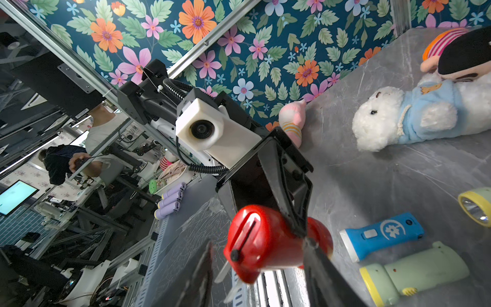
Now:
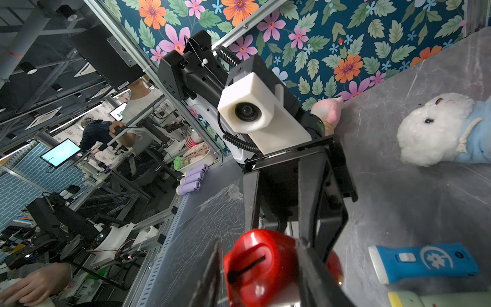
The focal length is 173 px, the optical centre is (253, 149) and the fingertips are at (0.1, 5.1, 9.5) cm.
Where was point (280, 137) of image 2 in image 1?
[237, 146]
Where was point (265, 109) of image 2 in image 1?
[217, 122]
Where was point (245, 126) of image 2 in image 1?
[203, 143]
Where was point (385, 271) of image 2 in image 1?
[354, 250]
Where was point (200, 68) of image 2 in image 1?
[157, 94]
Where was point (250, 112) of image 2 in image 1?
[205, 129]
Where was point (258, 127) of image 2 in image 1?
[215, 140]
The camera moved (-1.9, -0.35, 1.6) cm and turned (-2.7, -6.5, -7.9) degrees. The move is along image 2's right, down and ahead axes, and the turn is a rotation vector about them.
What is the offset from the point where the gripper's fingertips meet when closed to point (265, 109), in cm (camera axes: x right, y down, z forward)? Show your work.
Same point in image 1: (217, 122)
Lens distortion: small
Corrected for the turn = (217, 122) rotated by (2.7, 6.5, 7.9) degrees = (241, 111)
Parallax in x = 241 - 265 = -24 px
Pixels from centre = 241 - 253 = -12 px
Depth = (focal length * move right - pixels from centre * move ahead) / parallax = (173 * (-1.9) - (-12) * 1.6) / (-24) = (-328.7 - (-19.2)) / (-24) = -309.5 / (-24) = 12.9 cm
Right of the camera ≈ 0.9 cm
Down from the camera ≈ -2.8 cm
From the fingertips = (right, down, depth) - fingertips = (0.9, -2.8, 12.9) - (0.1, 5.1, 9.5) = (0.8, -7.9, 3.4) cm
Would closing now pinch that exact spot? no
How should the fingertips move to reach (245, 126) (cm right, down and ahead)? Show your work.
Same point in image 1: (203, 143)
Lens distortion: small
Corrected for the turn = (203, 143) rotated by (2.7, 6.5, 7.9) degrees = (225, 130)
Parallax in x = 225 - 245 = -20 px
Pixels from centre = 225 - 253 = -28 px
Depth = (focal length * move right - pixels from centre * move ahead) / parallax = (173 * (-1.9) - (-28) * 1.6) / (-20) = (-328.7 - (-44.8)) / (-20) = -283.9 / (-20) = 14.2 cm
Right of the camera = (x - centre x) * depth / focal length = (245 - 253) * 14.2 / 173 = -0.7 cm
Down from the camera = (y - centre y) * depth / focal length = (126 - 149) * 14.2 / 173 = -1.9 cm
From the fingertips = (right, down, depth) - fingertips = (-0.7, -1.9, 14.2) - (0.1, 5.1, 9.5) = (-0.8, -7.0, 4.7) cm
Would closing now pinch that exact spot? no
